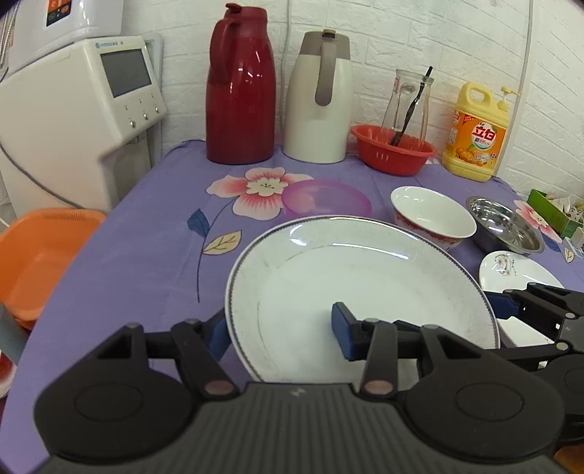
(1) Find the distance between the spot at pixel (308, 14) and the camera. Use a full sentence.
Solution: The spot at pixel (308, 14) has a depth from the camera of 441 millimetres.
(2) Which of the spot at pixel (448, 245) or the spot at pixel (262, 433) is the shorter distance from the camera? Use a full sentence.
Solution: Comparing the spot at pixel (448, 245) and the spot at pixel (262, 433), the smaller distance from the camera belongs to the spot at pixel (262, 433).
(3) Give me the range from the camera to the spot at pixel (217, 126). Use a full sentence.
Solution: From the viewpoint of this photo, the spot at pixel (217, 126) is 445 millimetres away.
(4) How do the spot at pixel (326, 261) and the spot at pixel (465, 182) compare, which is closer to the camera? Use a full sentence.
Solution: For the spot at pixel (326, 261) versus the spot at pixel (465, 182), closer to the camera is the spot at pixel (326, 261).
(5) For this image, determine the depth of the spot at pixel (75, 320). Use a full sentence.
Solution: In camera coordinates, the spot at pixel (75, 320) has a depth of 177 millimetres.
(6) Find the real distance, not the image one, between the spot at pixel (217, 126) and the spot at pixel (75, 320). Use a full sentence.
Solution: Measured in 3D, the distance from the spot at pixel (217, 126) to the spot at pixel (75, 320) is 392 millimetres.
